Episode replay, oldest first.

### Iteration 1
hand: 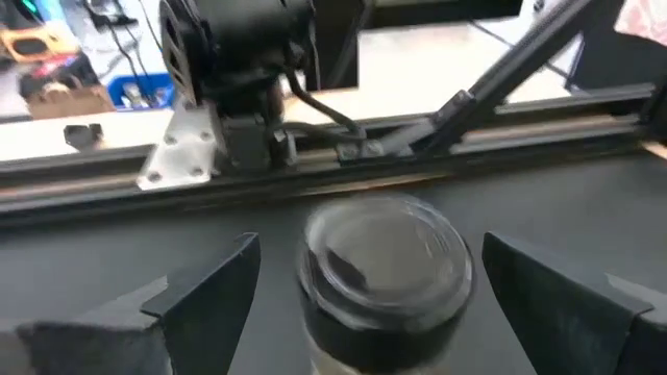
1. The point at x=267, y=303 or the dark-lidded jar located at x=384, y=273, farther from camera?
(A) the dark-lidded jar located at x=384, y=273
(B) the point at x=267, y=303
(B) the point at x=267, y=303
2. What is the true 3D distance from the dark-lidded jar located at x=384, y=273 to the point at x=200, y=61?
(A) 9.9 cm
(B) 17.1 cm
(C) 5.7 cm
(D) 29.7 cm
(B) 17.1 cm
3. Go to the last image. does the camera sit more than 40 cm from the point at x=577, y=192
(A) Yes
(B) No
(B) No
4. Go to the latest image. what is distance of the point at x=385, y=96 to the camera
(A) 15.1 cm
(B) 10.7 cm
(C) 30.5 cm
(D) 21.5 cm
(C) 30.5 cm

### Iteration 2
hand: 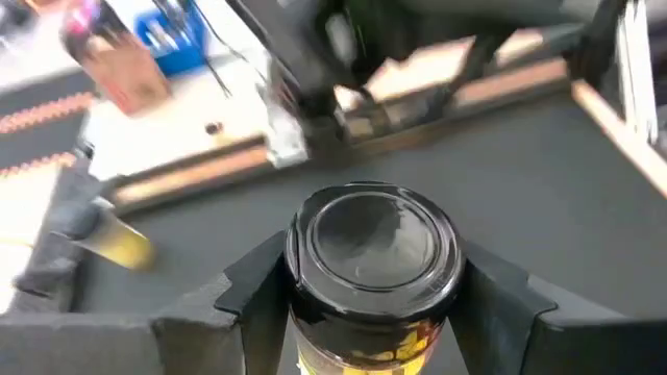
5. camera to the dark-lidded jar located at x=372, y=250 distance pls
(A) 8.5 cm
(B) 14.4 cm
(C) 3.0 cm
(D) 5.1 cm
(A) 8.5 cm
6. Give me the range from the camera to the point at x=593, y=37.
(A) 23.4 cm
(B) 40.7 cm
(B) 40.7 cm
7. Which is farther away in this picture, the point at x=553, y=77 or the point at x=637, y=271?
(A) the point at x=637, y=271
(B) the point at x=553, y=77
(B) the point at x=553, y=77

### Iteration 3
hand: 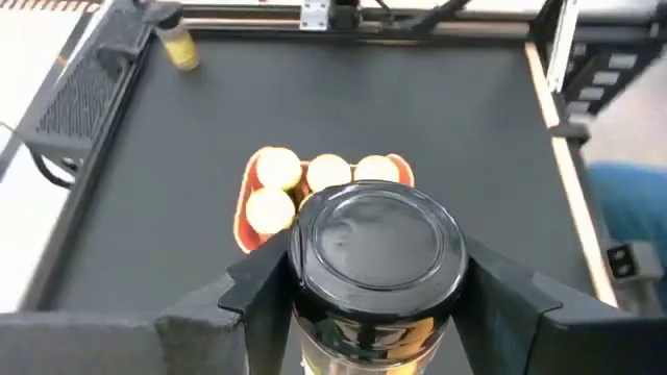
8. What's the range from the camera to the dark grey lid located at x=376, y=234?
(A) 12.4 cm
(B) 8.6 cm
(B) 8.6 cm
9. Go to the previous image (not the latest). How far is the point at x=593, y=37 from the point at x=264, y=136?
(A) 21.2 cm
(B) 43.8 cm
(B) 43.8 cm
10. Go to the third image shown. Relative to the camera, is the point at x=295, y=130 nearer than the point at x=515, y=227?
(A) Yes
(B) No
(B) No

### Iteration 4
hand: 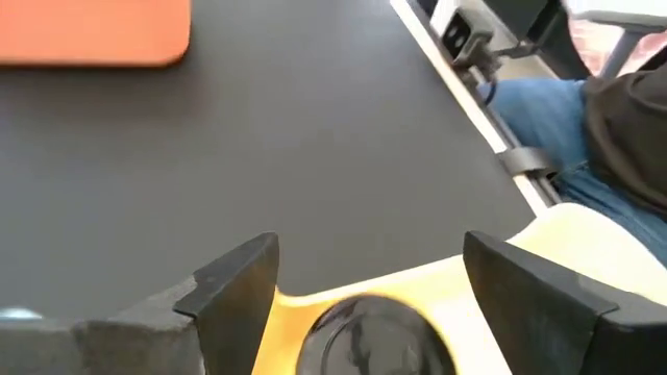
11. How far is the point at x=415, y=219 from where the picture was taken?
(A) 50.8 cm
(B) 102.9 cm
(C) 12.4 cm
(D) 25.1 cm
(D) 25.1 cm
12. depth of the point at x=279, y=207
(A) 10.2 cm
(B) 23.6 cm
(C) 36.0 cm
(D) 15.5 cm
(B) 23.6 cm
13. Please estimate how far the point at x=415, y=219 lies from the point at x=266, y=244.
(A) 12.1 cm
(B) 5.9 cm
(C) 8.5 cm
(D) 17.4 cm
(D) 17.4 cm
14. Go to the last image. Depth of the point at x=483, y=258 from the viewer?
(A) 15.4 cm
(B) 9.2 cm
(B) 9.2 cm
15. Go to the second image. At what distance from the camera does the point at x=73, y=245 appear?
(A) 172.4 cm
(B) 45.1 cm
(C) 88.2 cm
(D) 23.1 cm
(B) 45.1 cm

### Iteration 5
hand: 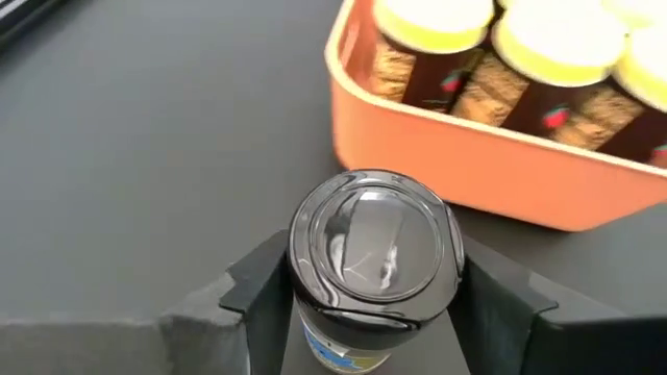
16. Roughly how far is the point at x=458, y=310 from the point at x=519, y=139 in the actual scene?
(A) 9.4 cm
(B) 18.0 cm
(A) 9.4 cm
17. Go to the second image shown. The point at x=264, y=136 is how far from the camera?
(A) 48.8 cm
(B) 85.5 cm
(A) 48.8 cm

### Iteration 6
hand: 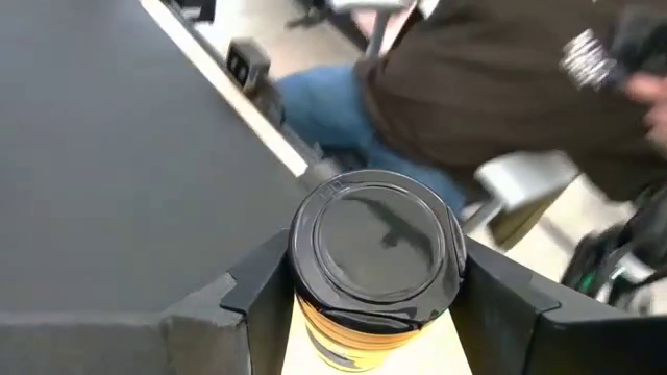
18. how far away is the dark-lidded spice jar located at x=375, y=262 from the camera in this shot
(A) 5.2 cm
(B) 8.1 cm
(B) 8.1 cm
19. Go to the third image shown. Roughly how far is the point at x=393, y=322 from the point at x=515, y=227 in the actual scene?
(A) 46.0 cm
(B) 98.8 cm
(A) 46.0 cm
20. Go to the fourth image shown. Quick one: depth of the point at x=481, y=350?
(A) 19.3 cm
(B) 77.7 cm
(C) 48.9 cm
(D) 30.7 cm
(A) 19.3 cm
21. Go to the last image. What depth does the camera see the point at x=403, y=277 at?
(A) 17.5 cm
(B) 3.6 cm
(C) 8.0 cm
(C) 8.0 cm
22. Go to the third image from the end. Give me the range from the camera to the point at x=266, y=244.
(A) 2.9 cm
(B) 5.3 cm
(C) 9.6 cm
(C) 9.6 cm
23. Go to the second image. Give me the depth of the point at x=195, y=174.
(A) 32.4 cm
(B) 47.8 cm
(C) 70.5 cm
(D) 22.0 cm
(B) 47.8 cm
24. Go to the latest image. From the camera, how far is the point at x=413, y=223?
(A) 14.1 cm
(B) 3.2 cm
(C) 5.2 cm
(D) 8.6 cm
(D) 8.6 cm
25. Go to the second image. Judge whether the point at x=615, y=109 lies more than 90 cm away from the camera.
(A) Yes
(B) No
(B) No
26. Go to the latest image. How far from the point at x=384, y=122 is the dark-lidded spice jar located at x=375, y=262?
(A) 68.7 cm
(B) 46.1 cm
(A) 68.7 cm
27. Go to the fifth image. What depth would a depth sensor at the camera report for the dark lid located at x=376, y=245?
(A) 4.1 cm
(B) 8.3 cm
(B) 8.3 cm
